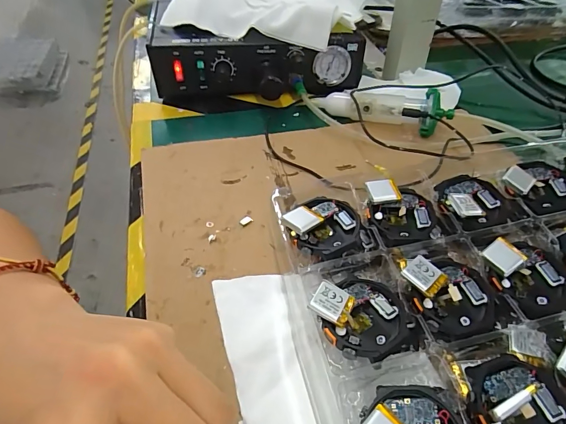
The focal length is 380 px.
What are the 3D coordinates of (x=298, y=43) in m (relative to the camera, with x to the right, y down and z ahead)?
(0.018, -0.185, 0.426)

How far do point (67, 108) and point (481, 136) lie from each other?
6.954ft

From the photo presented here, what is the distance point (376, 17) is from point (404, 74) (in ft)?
0.631

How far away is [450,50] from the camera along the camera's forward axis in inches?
24.24

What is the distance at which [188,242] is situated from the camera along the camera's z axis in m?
0.298

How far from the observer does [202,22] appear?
43.1 cm

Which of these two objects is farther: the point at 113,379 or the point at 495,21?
the point at 495,21

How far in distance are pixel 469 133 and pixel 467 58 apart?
1.018 ft

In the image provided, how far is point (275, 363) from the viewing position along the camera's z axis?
223 millimetres

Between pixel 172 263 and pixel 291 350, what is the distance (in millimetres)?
113

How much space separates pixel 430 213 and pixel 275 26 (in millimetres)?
271

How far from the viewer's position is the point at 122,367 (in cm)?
13.8

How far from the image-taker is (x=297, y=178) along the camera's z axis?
354 millimetres

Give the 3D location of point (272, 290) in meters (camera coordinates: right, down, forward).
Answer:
(-0.007, 0.055, 0.263)

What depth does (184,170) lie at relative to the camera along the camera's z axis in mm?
355

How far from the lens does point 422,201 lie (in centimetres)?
27.7

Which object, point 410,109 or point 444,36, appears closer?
point 410,109

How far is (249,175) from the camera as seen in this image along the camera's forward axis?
358mm

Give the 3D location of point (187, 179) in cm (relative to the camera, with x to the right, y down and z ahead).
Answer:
(-8.4, -2.8, 34.8)

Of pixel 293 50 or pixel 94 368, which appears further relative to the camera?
pixel 293 50

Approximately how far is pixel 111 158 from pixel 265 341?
1.683 m

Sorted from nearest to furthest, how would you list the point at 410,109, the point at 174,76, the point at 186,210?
1. the point at 186,210
2. the point at 410,109
3. the point at 174,76

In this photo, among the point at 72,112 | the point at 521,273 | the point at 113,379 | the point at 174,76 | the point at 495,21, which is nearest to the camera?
the point at 113,379
